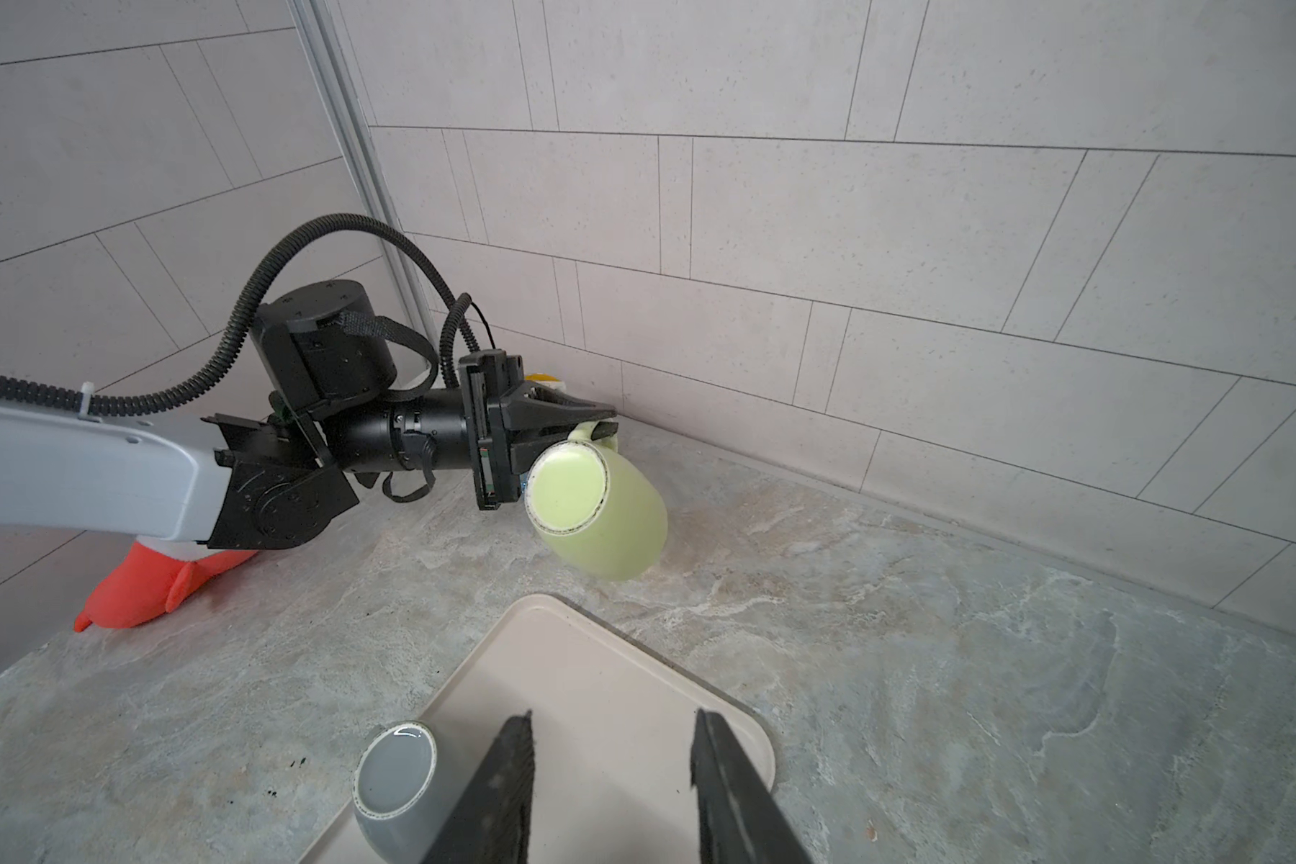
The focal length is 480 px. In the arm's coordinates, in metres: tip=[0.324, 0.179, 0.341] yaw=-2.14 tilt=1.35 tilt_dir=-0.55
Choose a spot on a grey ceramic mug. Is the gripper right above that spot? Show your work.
Grey ceramic mug: pixel (408, 778)
Spot straight below the gripper: below the picture
Error right in the picture ≈ -0.143 m
Error up in the picture ≈ 0.077 m
Picture right, in the arm's axes = (cos(yaw), sin(yaw)) = (cos(-2.14), sin(-2.14)) = (-0.539, -0.842)
Picture up, in the arm's axes = (-sin(yaw), cos(yaw)) = (0.842, -0.539)
Move = error right × picture right + error up × picture up = -0.143 × (-0.539, -0.842) + 0.077 × (0.842, -0.539) = (0.142, 0.079) m
Target = tip + move = (0.324, 0.179) + (0.142, 0.079) = (0.466, 0.258) m
Distance to move = √(0.142² + 0.079²) = 0.162 m
Lined up (within 0.02 m)? 0.162 ≥ 0.02, so no
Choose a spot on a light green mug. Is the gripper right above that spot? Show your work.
Light green mug: pixel (595, 508)
Spot straight below the gripper: below the picture
Error right in the picture ≈ -0.016 m
Error up in the picture ≈ 0.169 m
Picture right, in the arm's axes = (cos(yaw), sin(yaw)) = (cos(-2.14), sin(-2.14)) = (-0.539, -0.842)
Picture up, in the arm's axes = (-sin(yaw), cos(yaw)) = (0.842, -0.539)
Move = error right × picture right + error up × picture up = -0.016 × (-0.539, -0.842) + 0.169 × (0.842, -0.539) = (0.151, -0.078) m
Target = tip + move = (0.324, 0.179) + (0.151, -0.078) = (0.475, 0.101) m
Distance to move = √(0.151² + (-0.078)²) = 0.170 m
Lined up (within 0.02 m)? 0.170 ≥ 0.02, so no
